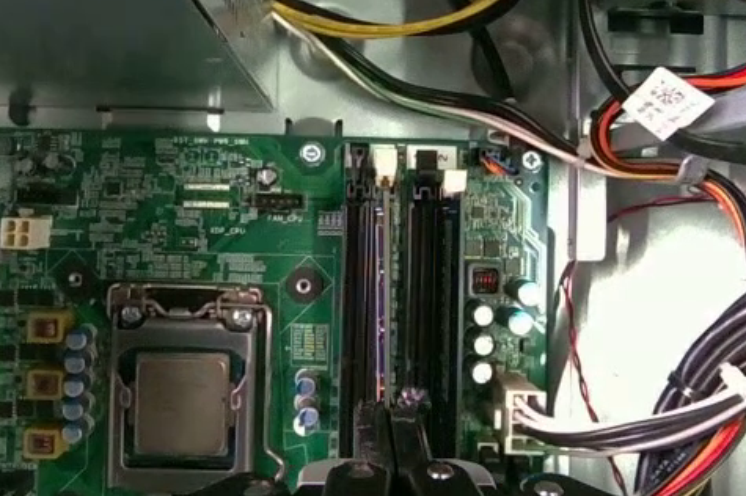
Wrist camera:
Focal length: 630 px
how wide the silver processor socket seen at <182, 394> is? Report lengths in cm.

Probably around 3.0cm.

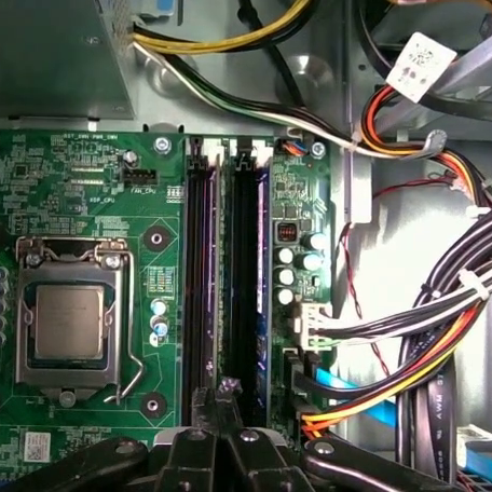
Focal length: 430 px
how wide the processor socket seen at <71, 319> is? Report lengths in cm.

Probably around 3.0cm.

